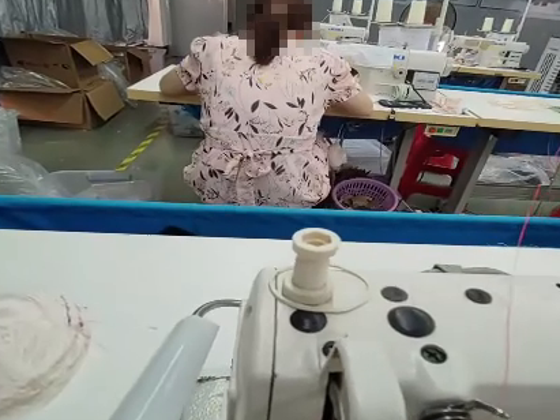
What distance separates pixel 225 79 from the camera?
957 millimetres

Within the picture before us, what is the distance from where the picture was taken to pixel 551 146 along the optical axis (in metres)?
1.942

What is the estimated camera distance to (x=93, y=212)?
2.092 feet

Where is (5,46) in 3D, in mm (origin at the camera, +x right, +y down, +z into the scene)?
(-1578, -1263, 2587)

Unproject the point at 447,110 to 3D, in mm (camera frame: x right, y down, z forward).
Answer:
(550, -434, 1340)

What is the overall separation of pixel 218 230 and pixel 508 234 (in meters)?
0.454

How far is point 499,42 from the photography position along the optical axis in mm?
2623

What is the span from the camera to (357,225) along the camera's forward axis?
2.094 ft

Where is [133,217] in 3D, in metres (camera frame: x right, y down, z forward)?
(-0.208, 0.014, 0.635)

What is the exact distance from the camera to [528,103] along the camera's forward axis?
150.1cm

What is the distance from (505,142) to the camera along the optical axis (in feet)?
6.300

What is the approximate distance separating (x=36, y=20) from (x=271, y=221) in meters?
3.399

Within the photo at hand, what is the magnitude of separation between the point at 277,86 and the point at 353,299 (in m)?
0.872

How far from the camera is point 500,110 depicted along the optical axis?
4.619 feet

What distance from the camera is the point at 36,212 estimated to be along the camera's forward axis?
64.2cm

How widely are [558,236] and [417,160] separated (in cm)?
147.5
